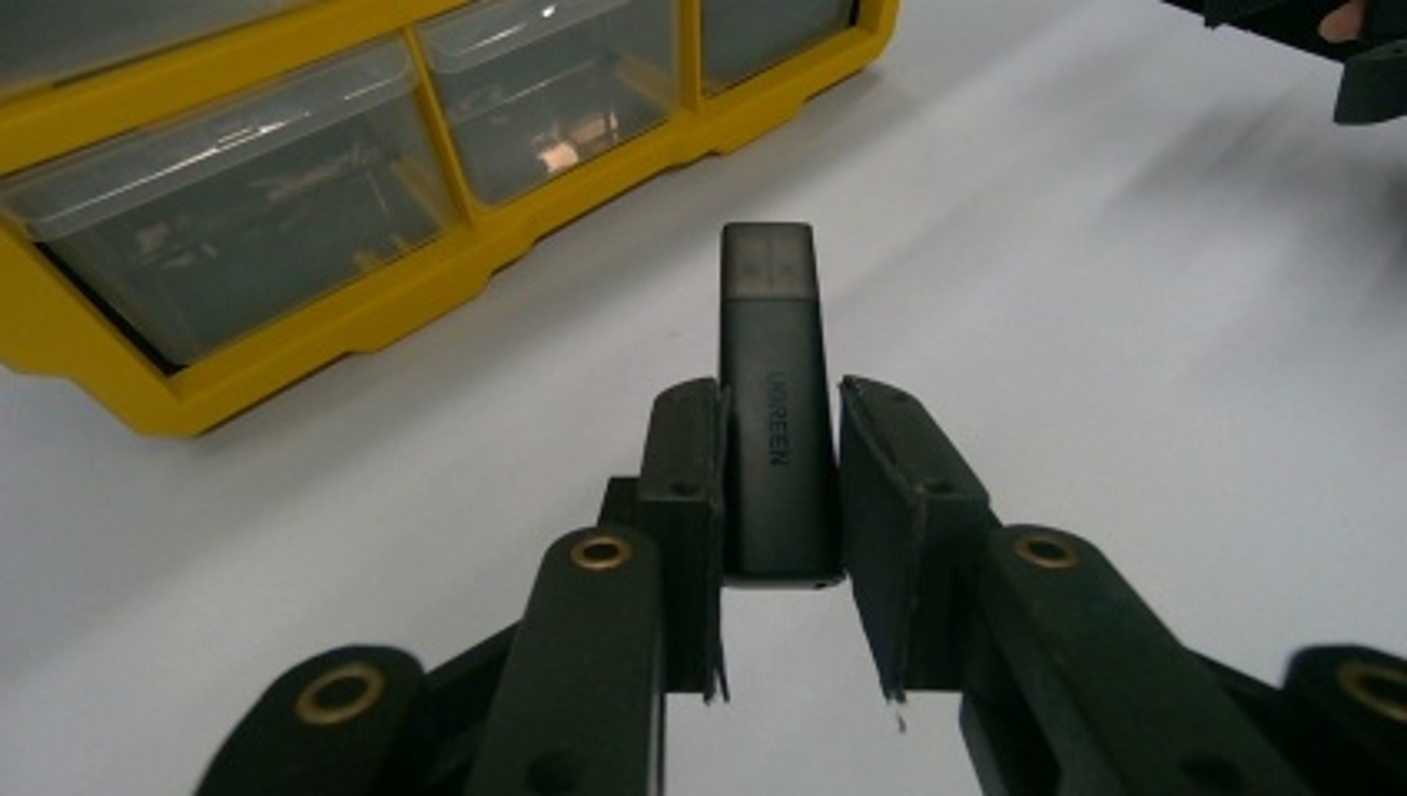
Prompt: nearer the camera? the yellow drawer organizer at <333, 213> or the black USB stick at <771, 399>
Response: black USB stick

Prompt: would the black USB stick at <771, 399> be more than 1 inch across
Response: no

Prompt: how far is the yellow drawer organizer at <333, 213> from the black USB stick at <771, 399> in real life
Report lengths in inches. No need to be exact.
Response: 9

